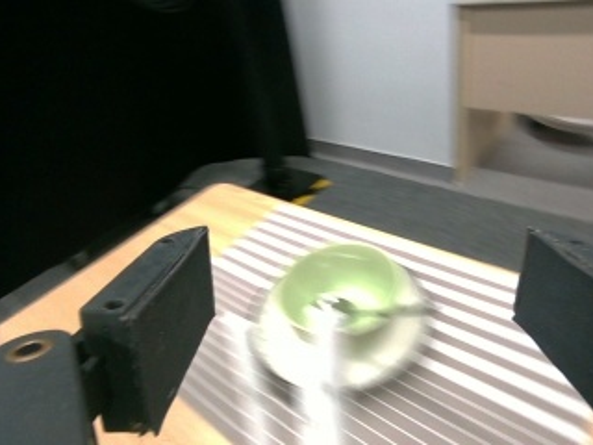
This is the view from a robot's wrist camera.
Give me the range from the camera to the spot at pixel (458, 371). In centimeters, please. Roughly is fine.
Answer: approx. 35 cm
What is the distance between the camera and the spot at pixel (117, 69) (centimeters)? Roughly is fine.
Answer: approx. 140 cm
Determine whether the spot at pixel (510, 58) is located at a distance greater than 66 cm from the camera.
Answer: yes
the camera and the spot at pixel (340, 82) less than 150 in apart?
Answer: yes
